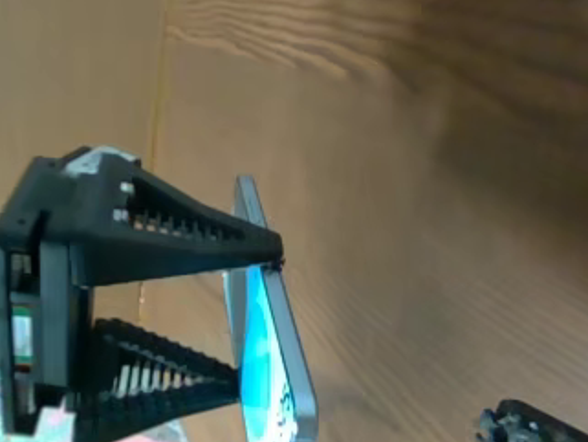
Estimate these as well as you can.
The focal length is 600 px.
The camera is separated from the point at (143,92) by 0.78 m.
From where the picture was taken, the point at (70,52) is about 0.73 m away.
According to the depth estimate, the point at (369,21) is 0.38 m from the camera.
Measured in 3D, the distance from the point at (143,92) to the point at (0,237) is 0.64 m.
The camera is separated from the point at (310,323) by 0.44 m.
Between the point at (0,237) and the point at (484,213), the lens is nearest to the point at (0,237).
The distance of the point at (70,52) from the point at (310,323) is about 0.50 m.
